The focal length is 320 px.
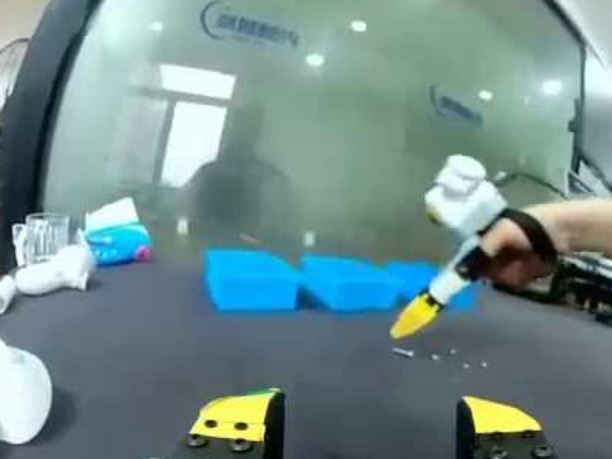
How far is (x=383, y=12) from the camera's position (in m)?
0.745

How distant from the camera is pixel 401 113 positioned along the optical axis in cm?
79.0

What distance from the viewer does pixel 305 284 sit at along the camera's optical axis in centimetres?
56.8

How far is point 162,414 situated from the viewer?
18.2cm

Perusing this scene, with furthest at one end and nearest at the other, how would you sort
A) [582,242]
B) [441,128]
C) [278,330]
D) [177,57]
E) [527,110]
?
1. [527,110]
2. [441,128]
3. [177,57]
4. [278,330]
5. [582,242]

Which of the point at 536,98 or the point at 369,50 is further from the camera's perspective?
the point at 536,98

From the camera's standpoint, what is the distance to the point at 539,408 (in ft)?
0.635

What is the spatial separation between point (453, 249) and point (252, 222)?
0.598 meters

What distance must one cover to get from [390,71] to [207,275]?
68.1cm

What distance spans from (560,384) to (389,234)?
1.960 ft

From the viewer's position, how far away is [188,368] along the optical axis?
0.260 meters

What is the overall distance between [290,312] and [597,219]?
1.374 feet

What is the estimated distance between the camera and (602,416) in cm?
15.5

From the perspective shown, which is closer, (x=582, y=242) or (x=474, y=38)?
(x=582, y=242)

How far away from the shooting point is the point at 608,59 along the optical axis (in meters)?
0.991

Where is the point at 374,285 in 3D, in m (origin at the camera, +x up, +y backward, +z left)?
(-0.083, -0.460, -0.101)

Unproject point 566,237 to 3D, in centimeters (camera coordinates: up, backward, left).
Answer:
(0.0, -23.9, -25.5)
